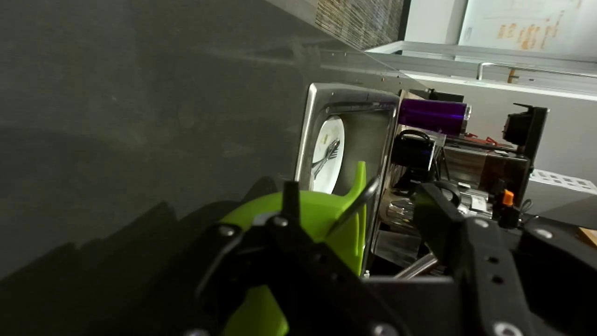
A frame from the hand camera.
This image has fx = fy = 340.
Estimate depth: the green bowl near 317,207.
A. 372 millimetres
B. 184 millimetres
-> B.
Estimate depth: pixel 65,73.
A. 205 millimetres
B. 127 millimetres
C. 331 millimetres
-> B.
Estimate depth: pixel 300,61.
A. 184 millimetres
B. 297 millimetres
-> B.
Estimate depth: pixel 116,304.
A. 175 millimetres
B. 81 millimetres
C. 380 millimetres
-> A.
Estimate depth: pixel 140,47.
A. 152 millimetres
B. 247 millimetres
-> A.
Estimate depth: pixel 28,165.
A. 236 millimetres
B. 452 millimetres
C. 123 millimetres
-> C.
